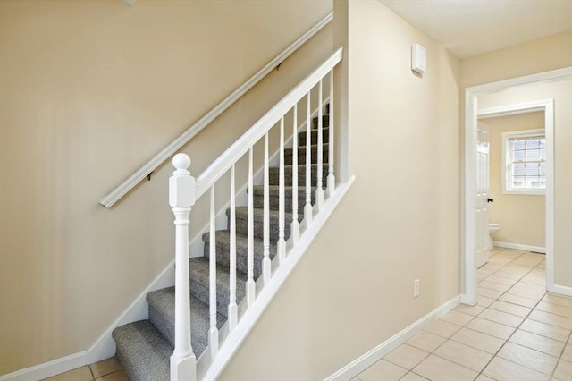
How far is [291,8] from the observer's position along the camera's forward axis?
321 centimetres

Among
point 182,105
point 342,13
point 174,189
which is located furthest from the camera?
point 182,105

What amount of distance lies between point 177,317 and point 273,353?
579 millimetres

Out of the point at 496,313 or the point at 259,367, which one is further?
the point at 496,313

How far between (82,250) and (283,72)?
2.32 meters

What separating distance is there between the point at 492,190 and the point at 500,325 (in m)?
3.76

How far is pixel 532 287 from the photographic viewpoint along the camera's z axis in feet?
11.7

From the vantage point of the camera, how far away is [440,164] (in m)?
2.81

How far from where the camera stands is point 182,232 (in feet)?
3.88

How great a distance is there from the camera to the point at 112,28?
206cm

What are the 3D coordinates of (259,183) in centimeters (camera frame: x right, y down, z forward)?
(-25, -6, 293)

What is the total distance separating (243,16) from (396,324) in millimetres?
2819

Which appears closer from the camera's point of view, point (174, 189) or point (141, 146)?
point (174, 189)

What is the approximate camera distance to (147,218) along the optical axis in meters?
2.24

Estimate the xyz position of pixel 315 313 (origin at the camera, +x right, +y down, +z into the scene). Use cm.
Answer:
(16, 68, 173)

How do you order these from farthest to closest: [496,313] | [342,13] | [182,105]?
[496,313], [182,105], [342,13]

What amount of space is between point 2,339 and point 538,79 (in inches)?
168

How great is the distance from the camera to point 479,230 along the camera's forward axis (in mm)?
4090

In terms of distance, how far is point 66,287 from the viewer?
1.93m

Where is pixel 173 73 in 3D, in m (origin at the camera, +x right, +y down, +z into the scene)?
(-0.83, -0.87, 2.33)

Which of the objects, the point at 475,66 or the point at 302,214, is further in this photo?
the point at 475,66

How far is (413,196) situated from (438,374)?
1.22m

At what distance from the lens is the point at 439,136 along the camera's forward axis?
2.80 meters
